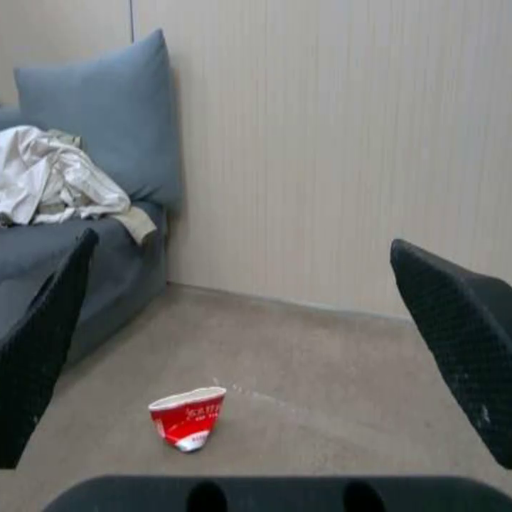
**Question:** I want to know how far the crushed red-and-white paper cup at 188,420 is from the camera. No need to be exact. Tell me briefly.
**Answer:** Depth: 70 cm.

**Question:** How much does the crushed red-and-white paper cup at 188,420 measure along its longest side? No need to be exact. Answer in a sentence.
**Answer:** It comes to about 13 cm.

